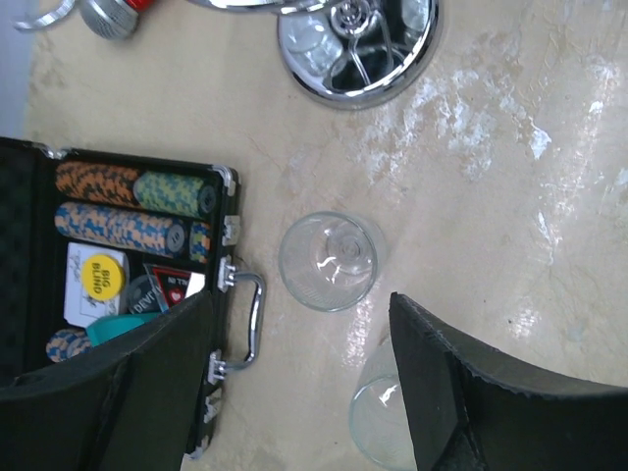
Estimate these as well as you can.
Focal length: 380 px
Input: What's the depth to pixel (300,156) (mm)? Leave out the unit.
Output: 370
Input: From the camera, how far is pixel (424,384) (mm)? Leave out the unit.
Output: 102
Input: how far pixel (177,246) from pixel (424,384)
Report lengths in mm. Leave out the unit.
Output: 327
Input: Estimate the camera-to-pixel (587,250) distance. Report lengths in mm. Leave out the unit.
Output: 311
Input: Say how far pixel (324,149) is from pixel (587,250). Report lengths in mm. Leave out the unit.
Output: 241
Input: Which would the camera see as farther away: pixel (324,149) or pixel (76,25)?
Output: pixel (76,25)
